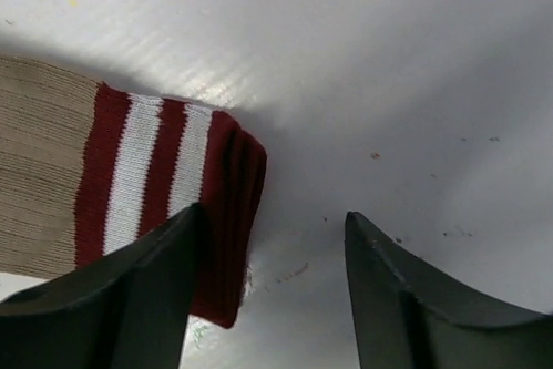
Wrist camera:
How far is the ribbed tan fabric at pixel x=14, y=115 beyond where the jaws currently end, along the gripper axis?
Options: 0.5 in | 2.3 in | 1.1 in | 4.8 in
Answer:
1.1 in
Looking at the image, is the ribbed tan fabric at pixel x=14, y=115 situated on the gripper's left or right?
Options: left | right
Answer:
left
